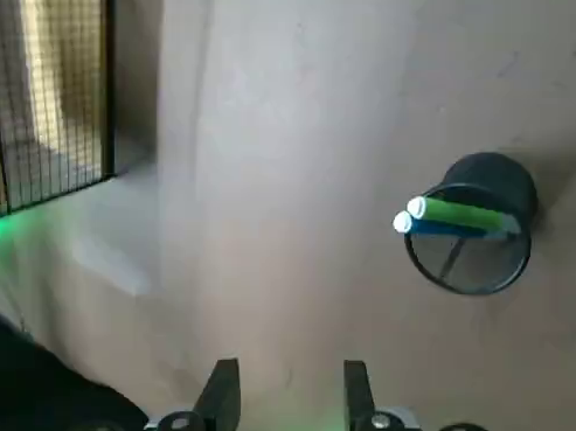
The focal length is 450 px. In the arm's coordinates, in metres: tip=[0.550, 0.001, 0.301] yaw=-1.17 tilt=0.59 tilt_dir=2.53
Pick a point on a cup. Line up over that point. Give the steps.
Cup: at (502, 185)
Where the gripper would land: (457, 187)
Error right in the picture ≈ 0.029 m
Error up in the picture ≈ -0.001 m
Picture right, in the arm's axes = (cos(yaw), sin(yaw)) = (cos(-1.17), sin(-1.17)) = (0.390, -0.921)
Picture up, in the arm's axes = (-sin(yaw), cos(yaw)) = (0.921, 0.390)
Move = error right * picture right + error up * picture up = 0.029 * (0.390, -0.921) + (-0.001) * (0.921, 0.390) = (0.010, -0.027) m
Goal = tip + move = (0.550, 0.001) + (0.010, -0.027) = (0.560, -0.026) m
Length of the move = sqrt(0.010^2 + (-0.027)^2) = 0.029 m
Already lined up (within 0.02 m)? 0.029 >= 0.02, so no
